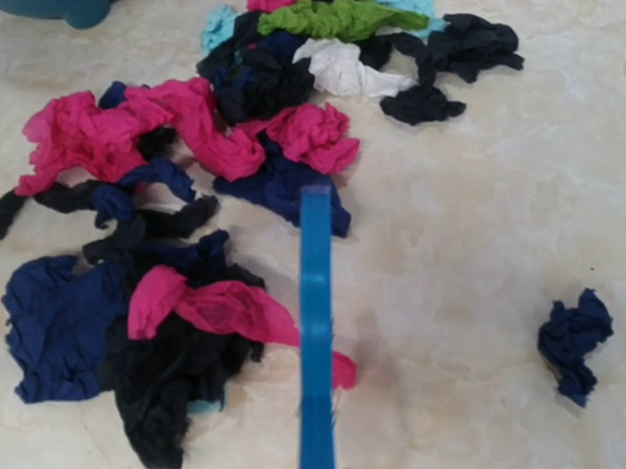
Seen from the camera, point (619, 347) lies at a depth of 10.0 inches.
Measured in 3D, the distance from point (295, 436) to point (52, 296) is 6.0 inches.
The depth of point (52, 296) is 10.5 inches.
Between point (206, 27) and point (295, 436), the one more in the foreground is point (295, 436).
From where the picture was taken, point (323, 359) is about 4.8 inches away.
